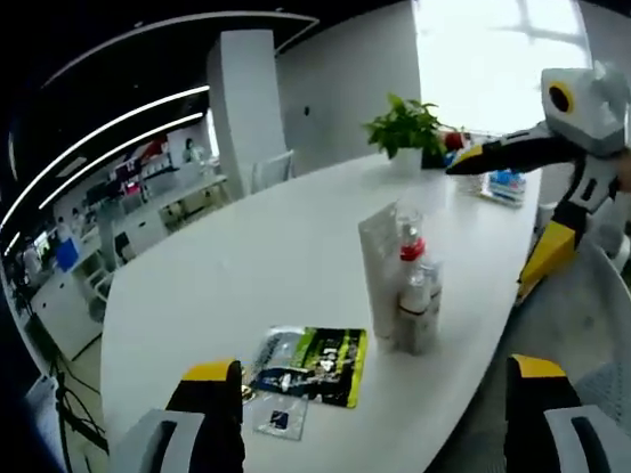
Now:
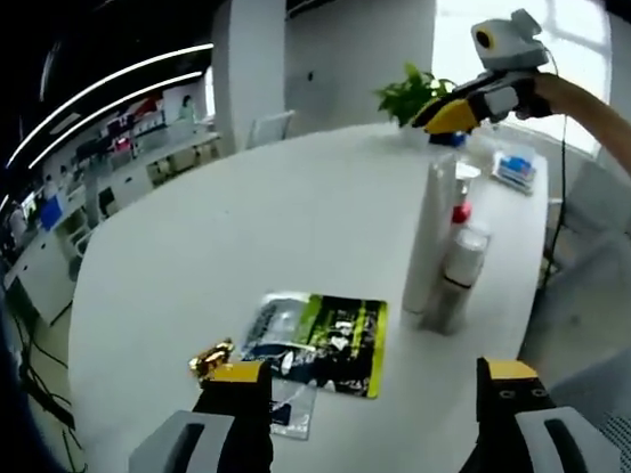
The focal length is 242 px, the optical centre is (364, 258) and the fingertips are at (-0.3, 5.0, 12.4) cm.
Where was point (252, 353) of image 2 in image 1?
[259, 376]
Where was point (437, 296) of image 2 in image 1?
[399, 324]
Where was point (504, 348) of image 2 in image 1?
[473, 365]
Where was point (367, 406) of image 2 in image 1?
[348, 414]
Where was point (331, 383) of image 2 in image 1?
[319, 396]
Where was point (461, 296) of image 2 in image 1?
[418, 323]
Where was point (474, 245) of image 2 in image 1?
[418, 280]
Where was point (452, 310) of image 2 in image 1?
[414, 335]
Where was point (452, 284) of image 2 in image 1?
[407, 313]
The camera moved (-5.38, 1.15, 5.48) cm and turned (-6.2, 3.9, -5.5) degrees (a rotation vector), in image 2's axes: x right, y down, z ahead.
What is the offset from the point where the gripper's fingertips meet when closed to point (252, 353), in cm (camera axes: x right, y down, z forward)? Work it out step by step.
Match in image 1: (259, 376)
Lens distortion: too large to triangulate
Depth ≈ 22.6 cm
Right of the camera ≈ -12.1 cm
Down from the camera ≈ 10.3 cm
Offset = (right, down, depth) − fingertips = (-12.1, 10.3, 22.6) − (-0.3, 5.0, 12.4) = (-11.8, 5.3, 10.2) cm
Would closing now pinch that exact spot? no
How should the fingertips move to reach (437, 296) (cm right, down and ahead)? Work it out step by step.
Match in image 1: (399, 324)
Lens distortion: small
Without the rotation = (399, 324) rotated by (6.2, -3.9, 5.5) degrees = (377, 298)
Parallax in x = 377 − 437 = -60 px
Pixels from centre = 377 − 364 = 13 px
Depth = (focal length × move right − pixels from centre × move ahead) ÷ parallax = (242 × (-5.38) − 13 × 5.48) ÷ (-60) = (-1301.96 − 71.24) ÷ (-60) = -1373.2 ÷ (-60) = 22.9 cm
Right of the camera ≈ 7.1 cm
Down from the camera ≈ 3.8 cm
Offset = (right, down, depth) − fingertips = (7.1, 3.8, 22.9) − (-0.3, 5.0, 12.4) = (7.4, -1.2, 10.5) cm
Would closing now pinch that exact spot? no
